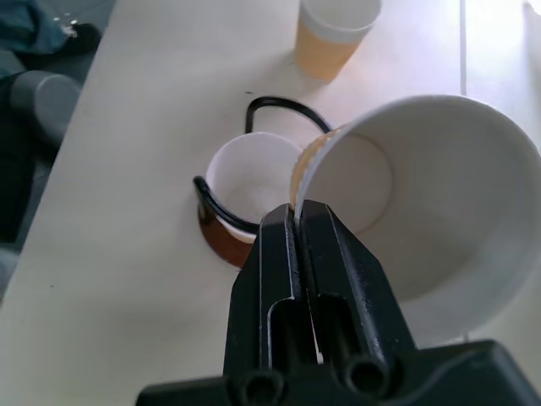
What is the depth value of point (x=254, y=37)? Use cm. 37.1
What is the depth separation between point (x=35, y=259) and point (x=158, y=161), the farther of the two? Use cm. 4.4
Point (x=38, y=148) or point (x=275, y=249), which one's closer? point (x=275, y=249)
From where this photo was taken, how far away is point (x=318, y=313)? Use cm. 6.2
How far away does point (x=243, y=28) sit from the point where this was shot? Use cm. 37.2
